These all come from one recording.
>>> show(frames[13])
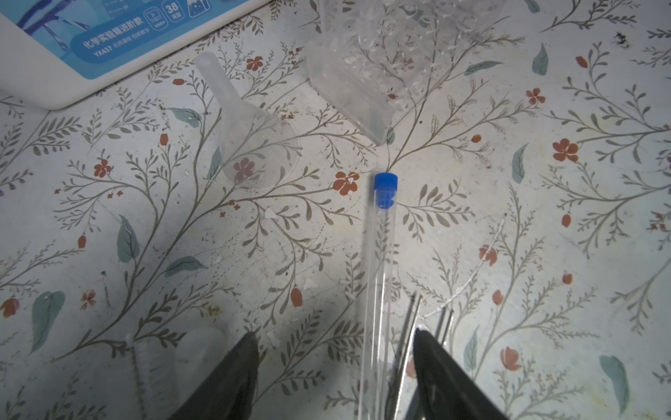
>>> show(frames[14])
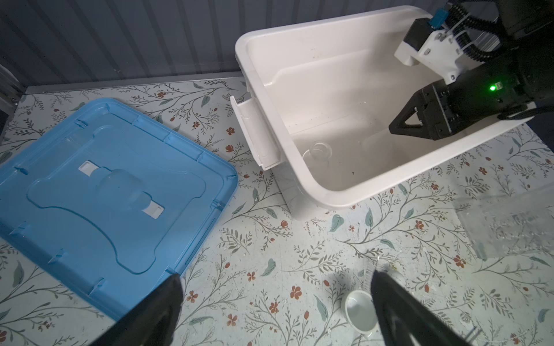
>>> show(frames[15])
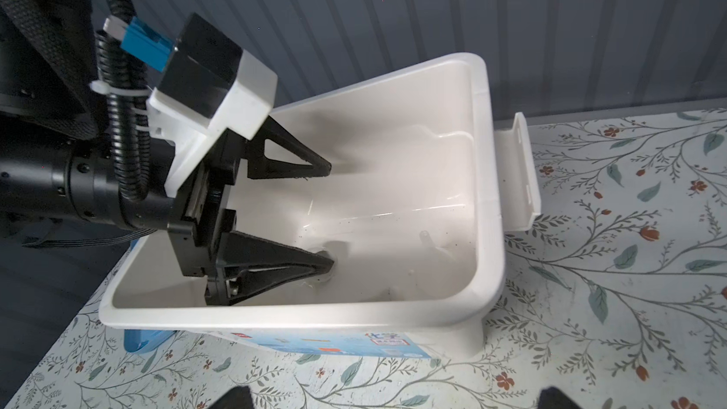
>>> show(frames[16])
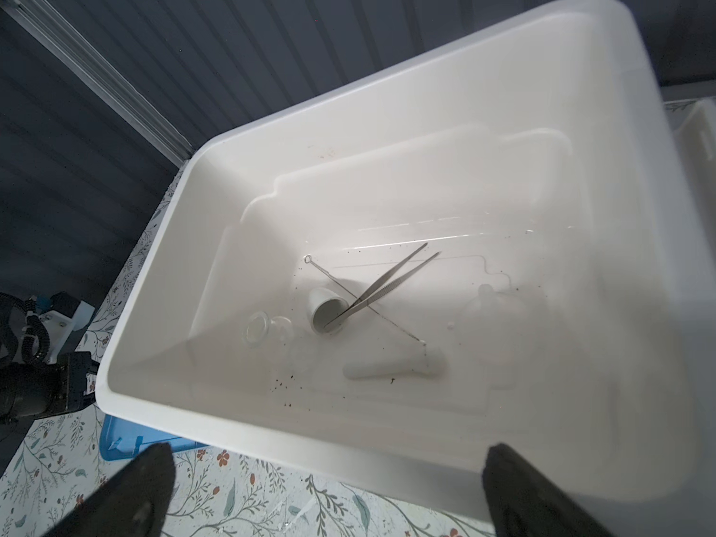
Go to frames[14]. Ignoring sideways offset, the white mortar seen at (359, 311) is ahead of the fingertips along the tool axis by 9.0 cm.
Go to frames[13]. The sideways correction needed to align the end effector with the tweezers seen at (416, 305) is 5.2 cm to the right.
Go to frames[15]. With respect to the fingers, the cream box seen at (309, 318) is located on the left.
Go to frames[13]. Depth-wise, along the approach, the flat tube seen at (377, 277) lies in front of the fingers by 5.6 cm.
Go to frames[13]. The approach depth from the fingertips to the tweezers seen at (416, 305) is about 4.5 cm.
